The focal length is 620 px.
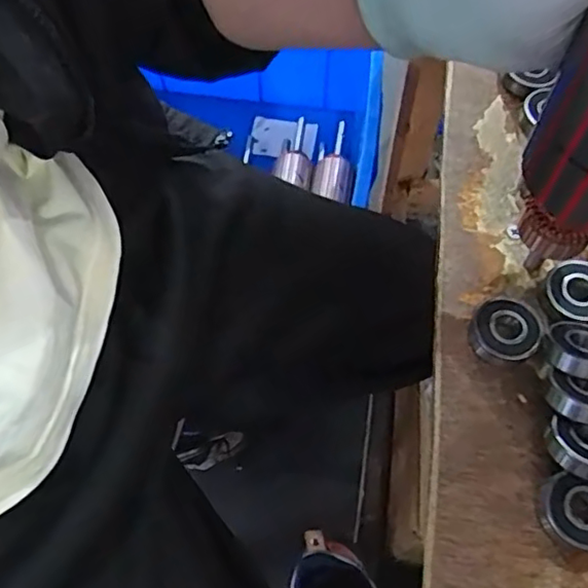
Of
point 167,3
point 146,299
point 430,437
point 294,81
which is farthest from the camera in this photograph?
point 294,81

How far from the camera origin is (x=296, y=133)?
34.98 inches

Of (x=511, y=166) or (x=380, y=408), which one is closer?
(x=511, y=166)

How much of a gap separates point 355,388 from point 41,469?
360 millimetres

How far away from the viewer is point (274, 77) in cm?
89.3

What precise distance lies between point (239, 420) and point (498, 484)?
0.550m

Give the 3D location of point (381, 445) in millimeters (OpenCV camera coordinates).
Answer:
(124, 214, 867)

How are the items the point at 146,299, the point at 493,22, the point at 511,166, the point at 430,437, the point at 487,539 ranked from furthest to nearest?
1. the point at 146,299
2. the point at 511,166
3. the point at 430,437
4. the point at 487,539
5. the point at 493,22

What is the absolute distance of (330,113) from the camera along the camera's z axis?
87.2 centimetres

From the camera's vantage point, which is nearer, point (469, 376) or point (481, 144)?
point (469, 376)

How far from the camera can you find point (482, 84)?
1.174 ft

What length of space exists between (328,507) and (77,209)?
73.3 centimetres

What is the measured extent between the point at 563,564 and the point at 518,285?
126 mm

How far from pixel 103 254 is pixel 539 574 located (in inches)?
10.72

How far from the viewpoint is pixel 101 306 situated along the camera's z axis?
14.03 inches

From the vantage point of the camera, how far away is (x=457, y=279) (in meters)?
0.300

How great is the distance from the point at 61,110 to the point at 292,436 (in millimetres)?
743

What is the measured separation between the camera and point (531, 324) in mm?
280

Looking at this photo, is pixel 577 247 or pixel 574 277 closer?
pixel 577 247

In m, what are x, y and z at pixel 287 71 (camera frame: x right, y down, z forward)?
(-0.009, -0.314, 0.882)

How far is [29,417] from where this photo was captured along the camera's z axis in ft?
1.001

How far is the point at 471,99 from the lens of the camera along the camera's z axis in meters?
0.351

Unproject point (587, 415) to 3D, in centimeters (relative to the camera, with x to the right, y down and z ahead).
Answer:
(11.9, 5.0, 24.8)
